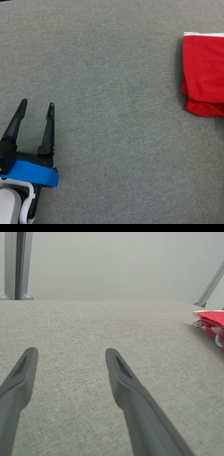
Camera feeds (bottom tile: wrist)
**Which is nearest the camera out of the vertical post at pixel column 17, row 254 and the spot at pixel column 196, row 264?**
The vertical post at pixel column 17, row 254

**Which is nearest the camera out of the spot at pixel column 185, row 296 and the spot at pixel column 117, row 327?**
The spot at pixel column 117, row 327

**Which is nearest the camera out of the spot at pixel column 79, row 377 and the spot at pixel column 58, row 439?**
The spot at pixel column 58, row 439

**Which is nearest the camera out of the spot at pixel column 16, row 278 and the spot at pixel column 205, row 261?**
The spot at pixel column 16, row 278

**What is the direct line distance between the spot at pixel column 79, row 377 and the spot at pixel column 185, row 296?**
101.6 centimeters

**The spot at pixel column 196, row 264 and the vertical post at pixel column 17, row 254: distance?**
81.2 centimeters

**Distance from the spot at pixel column 205, row 261 to the spot at pixel column 117, row 327?**
90.0 centimeters

**Now find how far the spot at pixel column 58, row 439 is from the spot at pixel column 16, row 278.**
54.0 centimeters

